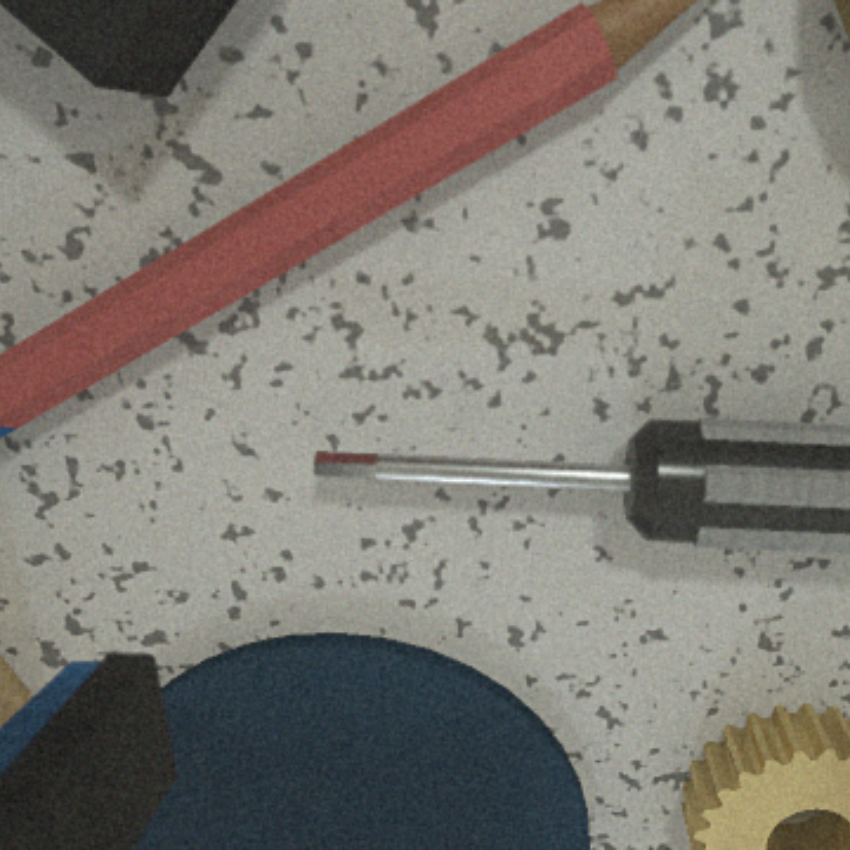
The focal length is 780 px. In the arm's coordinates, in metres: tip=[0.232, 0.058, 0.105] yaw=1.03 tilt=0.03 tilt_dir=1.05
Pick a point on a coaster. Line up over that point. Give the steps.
Coaster: at (360, 754)
Going straight down, the gripper lands at: (600, 505)
Error right in the image ≈ -0.045 m
Error up in the image ≈ -0.051 m
Image right, in the arm's axes = (cos(yaw), sin(yaw)) = (cos(1.03), sin(1.03)) = (0.515, 0.857)
Image up, in the arm's axes = (-sin(yaw), cos(yaw)) = (-0.857, 0.515)
Move = error right * image right + error up * image up = -0.045 * (0.515, 0.857) + (-0.051) * (-0.857, 0.515) = (0.021, -0.065) m
New position = tip + move = (0.232, 0.058) + (0.021, -0.065) = (0.253, -0.007) m
Distance to move = sqrt(0.021^2 + (-0.065)^2) = 0.068 m
Lined up before moving (within 0.02 m)? 0.068 >= 0.02, so no
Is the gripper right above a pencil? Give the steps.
Pencil: at (289, 225)
Going straight down, the gripper lands at: (600, 505)
Error right in the image ≈ -0.046 m
Error up in the image ≈ 0.050 m
Image right, in the arm's axes = (cos(yaw), sin(yaw)) = (cos(1.03), sin(1.03)) = (0.515, 0.857)
Image up, in the arm's axes = (-sin(yaw), cos(yaw)) = (-0.857, 0.515)
Move = error right * image right + error up * image up = -0.046 * (0.515, 0.857) + 0.050 * (-0.857, 0.515) = (-0.067, -0.014) m
New position = tip + move = (0.232, 0.058) + (-0.067, -0.014) = (0.165, 0.044) m
Distance to move = sqrt((-0.067)^2 + (-0.014)^2) = 0.068 m
Lined up (within 0.02 m)? 0.068 >= 0.02, so no
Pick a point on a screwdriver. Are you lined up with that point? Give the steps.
Screwdriver: at (773, 485)
Going straight down, the gripper lands at: (600, 505)
Error right in the image ≈ 0.023 m
Error up in the image ≈ 0.014 m
Image right, in the arm's axes = (cos(yaw), sin(yaw)) = (cos(1.03), sin(1.03)) = (0.515, 0.857)
Image up, in the arm's axes = (-sin(yaw), cos(yaw)) = (-0.857, 0.515)
Move = error right * image right + error up * image up = 0.023 * (0.515, 0.857) + 0.014 * (-0.857, 0.515) = (0.000, 0.027) m
New position = tip + move = (0.232, 0.058) + (0.000, 0.027) = (0.232, 0.085) m
Distance to move = sqrt(0.000^2 + 0.027^2) = 0.027 m
Lined up (within 0.02 m)? 0.027 >= 0.02, so no
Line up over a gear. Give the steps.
Gear: at (796, 777)
Going straight down, the gripper lands at: (600, 505)
Error right in the image ≈ 0.037 m
Error up in the image ≈ -0.049 m
Image right, in the arm's axes = (cos(yaw), sin(yaw)) = (cos(1.03), sin(1.03)) = (0.515, 0.857)
Image up, in the arm's axes = (-sin(yaw), cos(yaw)) = (-0.857, 0.515)
Move = error right * image right + error up * image up = 0.037 * (0.515, 0.857) + (-0.049) * (-0.857, 0.515) = (0.061, 0.006) m
New position = tip + move = (0.232, 0.058) + (0.061, 0.006) = (0.293, 0.064) m
Distance to move = sqrt(0.061^2 + 0.006^2) = 0.061 m
Lined up before moving (within 0.02 m)? 0.061 >= 0.02, so no
